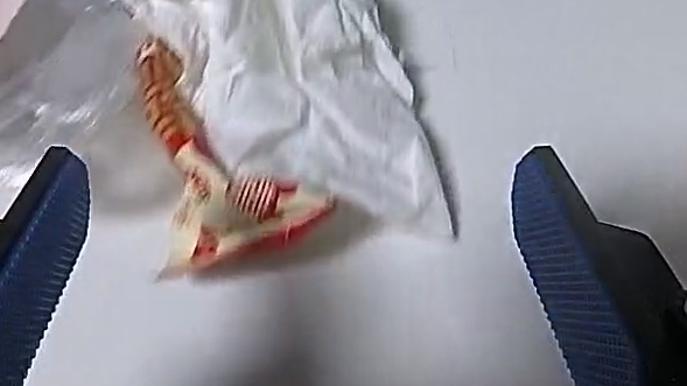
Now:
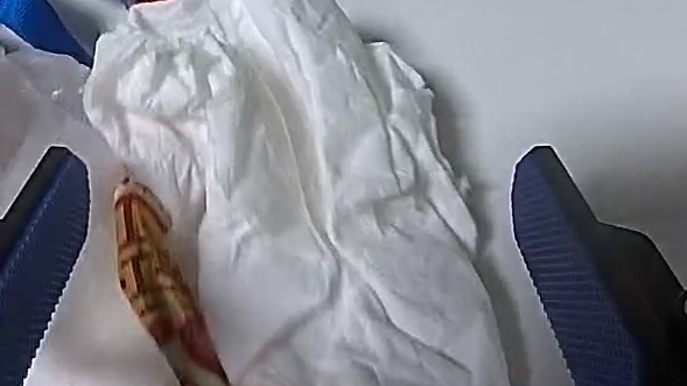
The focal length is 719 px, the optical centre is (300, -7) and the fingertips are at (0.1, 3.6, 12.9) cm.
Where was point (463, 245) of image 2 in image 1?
[401, 98]
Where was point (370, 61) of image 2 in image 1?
out of view
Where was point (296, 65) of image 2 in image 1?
out of view
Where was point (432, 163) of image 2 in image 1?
[374, 35]
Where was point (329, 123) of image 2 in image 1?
out of view
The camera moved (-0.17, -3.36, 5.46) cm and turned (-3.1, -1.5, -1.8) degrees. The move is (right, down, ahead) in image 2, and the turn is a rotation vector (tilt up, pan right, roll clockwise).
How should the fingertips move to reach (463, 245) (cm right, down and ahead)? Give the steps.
Same point in image 1: (401, 98)
Lens distortion: too large to triangulate
Depth ≈ 14.2 cm
Right of the camera ≈ 3.4 cm
Down from the camera ≈ 5.3 cm
Offset = (right, down, depth) − fingertips = (3.4, 5.3, 14.2) − (0.1, 3.6, 12.9) = (3.3, 1.7, 1.3) cm
Between the fingers? no
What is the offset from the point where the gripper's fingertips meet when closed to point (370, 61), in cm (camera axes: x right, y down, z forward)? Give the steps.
Same point in image 1: out of view, so can't triangulate
Depth ≈ 15.3 cm
Right of the camera = (x − centre x) × depth ÷ focal length = (370 − 300) × 15.3 ÷ 719 = 1.5 cm
Down from the camera = (y − centre y) × depth ÷ focal length = (61 − (-7)) × 15.3 ÷ 719 = 1.4 cm
Offset = (right, down, depth) − fingertips = (1.5, 1.4, 15.3) − (0.1, 3.6, 12.9) = (1.4, -2.2, 2.4) cm
Between the fingers? no
